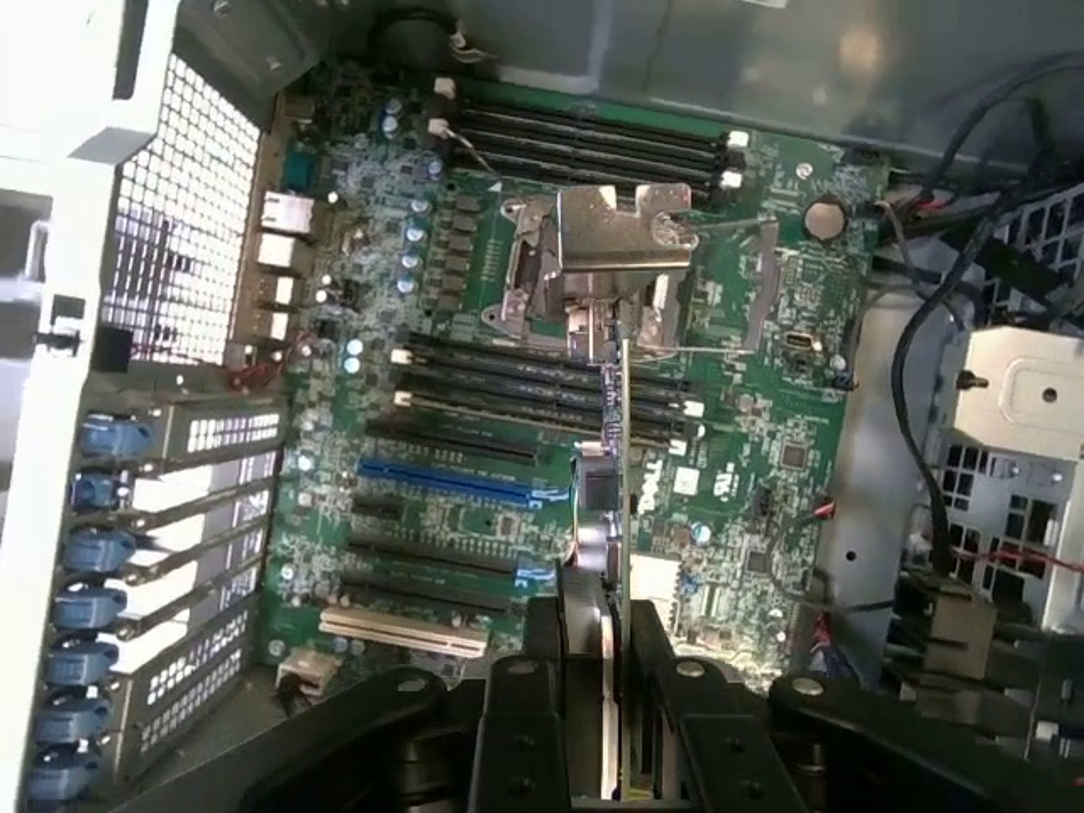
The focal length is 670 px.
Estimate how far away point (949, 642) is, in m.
0.271
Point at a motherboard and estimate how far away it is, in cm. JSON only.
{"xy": [446, 405], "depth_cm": 31.7}
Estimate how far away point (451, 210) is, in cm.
34.2
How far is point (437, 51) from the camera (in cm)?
32.0
